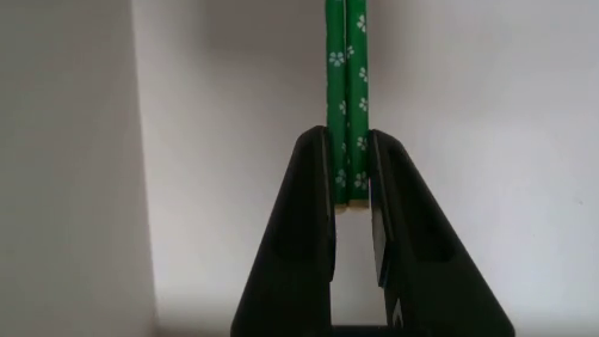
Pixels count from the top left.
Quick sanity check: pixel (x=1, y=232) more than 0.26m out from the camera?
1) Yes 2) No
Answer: 2)
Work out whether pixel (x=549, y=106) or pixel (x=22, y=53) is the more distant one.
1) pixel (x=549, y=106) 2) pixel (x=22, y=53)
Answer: 1)
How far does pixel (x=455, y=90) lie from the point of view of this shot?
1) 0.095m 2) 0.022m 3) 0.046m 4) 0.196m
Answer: 4)
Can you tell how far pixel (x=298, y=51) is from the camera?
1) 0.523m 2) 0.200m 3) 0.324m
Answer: 2)
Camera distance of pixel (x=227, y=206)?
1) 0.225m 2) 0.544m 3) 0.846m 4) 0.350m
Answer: 1)
